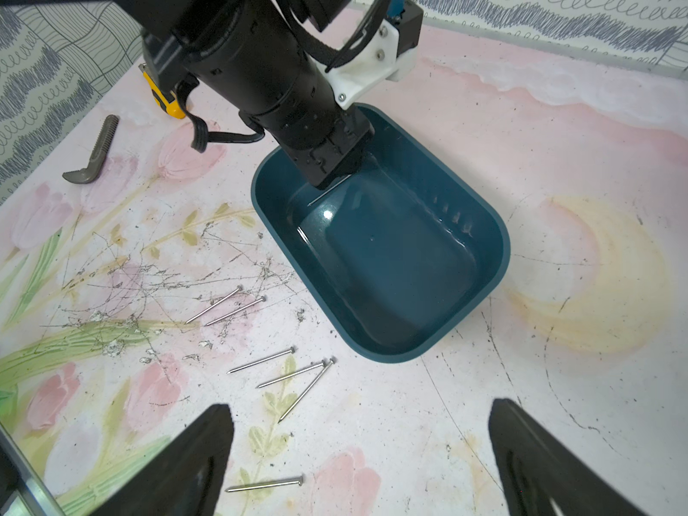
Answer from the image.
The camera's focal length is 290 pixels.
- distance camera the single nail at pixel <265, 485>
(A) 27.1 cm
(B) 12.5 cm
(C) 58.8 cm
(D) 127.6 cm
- A
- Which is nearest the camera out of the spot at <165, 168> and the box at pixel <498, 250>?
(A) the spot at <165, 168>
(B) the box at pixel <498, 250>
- B
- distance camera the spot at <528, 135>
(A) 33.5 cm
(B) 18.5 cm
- A
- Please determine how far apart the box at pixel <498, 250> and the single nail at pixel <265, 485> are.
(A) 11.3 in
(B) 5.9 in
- A
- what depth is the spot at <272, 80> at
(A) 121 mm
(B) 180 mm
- B
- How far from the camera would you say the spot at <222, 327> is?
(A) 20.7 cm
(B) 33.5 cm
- B
